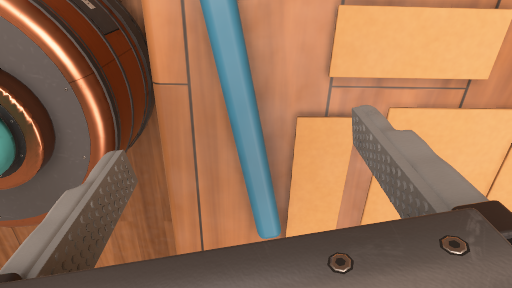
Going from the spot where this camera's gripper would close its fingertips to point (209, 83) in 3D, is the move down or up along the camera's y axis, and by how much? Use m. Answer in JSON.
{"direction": "up", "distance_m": 0.048}

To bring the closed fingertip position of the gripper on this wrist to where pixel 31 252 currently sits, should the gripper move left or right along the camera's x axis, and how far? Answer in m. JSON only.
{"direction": "left", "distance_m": 0.061}

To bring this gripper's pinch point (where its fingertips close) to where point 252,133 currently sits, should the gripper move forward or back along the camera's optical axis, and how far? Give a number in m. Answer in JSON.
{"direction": "forward", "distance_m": 0.086}

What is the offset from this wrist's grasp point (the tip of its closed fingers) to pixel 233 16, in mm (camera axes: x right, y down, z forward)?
(-6, -83, 46)

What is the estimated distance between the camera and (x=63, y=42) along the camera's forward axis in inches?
21.84

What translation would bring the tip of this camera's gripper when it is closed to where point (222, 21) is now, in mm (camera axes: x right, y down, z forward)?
(-13, -80, 47)

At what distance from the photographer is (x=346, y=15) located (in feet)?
0.69

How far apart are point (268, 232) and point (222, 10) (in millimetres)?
195

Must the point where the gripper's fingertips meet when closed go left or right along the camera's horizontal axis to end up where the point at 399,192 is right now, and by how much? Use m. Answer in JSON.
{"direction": "right", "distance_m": 0.057}

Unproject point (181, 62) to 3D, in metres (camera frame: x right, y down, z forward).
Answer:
(-0.055, -0.061, 0.229)

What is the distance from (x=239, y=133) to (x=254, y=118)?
17 millimetres

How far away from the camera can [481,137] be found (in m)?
0.26

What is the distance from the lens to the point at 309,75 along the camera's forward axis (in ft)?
0.78

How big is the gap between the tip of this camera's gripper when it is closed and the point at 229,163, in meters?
0.12

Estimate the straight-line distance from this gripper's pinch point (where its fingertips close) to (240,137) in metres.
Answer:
0.09

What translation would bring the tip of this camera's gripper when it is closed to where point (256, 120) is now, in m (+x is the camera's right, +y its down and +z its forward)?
(0.009, -0.019, 0.084)

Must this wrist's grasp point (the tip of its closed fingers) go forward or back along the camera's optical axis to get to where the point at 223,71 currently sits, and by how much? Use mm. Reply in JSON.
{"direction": "forward", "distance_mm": 63}

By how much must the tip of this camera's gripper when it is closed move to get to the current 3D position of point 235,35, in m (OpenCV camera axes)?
(-0.005, -0.073, 0.052)

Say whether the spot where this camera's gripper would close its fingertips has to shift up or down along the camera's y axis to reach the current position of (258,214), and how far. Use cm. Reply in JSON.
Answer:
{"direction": "down", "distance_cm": 6.3}

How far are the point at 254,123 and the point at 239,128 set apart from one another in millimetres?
12
